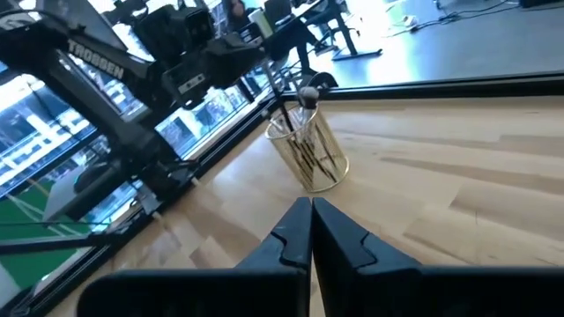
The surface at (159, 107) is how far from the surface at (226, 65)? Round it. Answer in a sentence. Between the surface at (226, 65) and the surface at (159, 107), the distance is 17 cm.
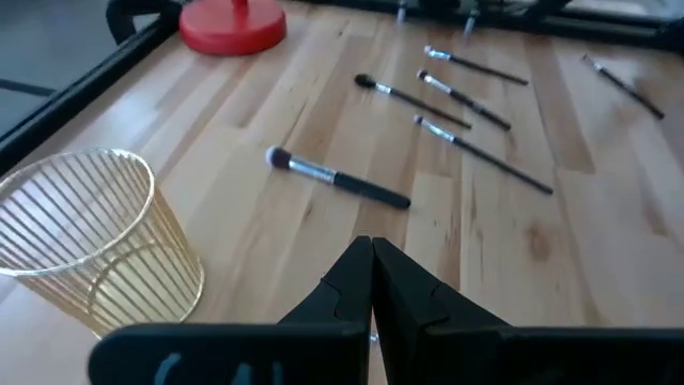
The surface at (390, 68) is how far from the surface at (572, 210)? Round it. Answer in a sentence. Between the surface at (572, 210) and the surface at (390, 68), the distance is 27 cm.
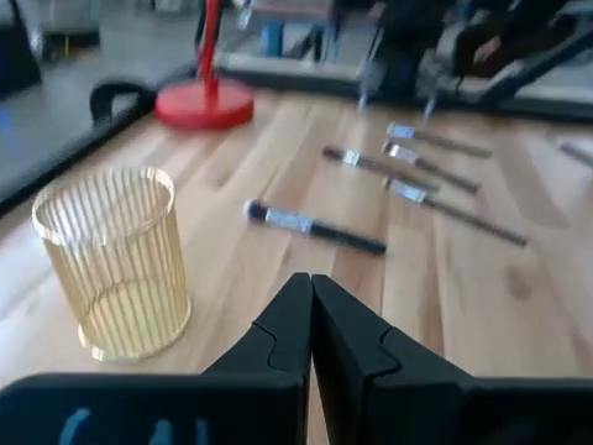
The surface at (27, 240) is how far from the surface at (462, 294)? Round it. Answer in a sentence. Between the surface at (462, 294) and the surface at (27, 240), the distance is 38 cm.
